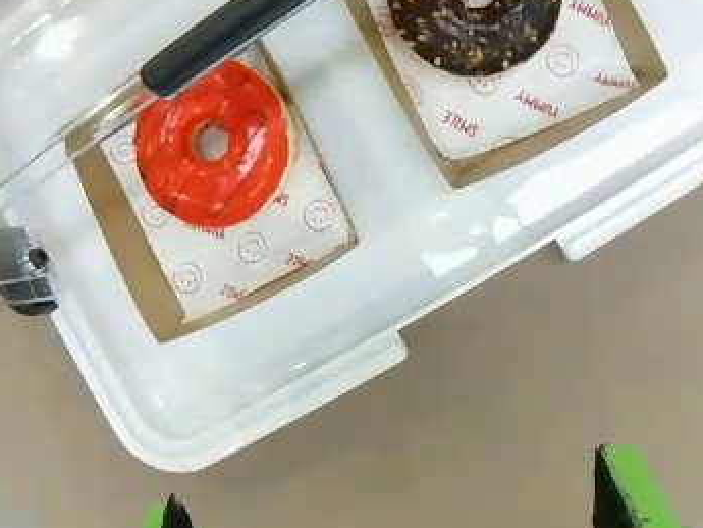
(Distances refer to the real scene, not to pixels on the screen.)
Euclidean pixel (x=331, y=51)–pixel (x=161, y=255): 15.6 centimetres
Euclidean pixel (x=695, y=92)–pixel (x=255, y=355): 29.3 centimetres
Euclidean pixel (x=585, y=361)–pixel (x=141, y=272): 26.2 centimetres
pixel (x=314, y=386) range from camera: 40.1 centimetres
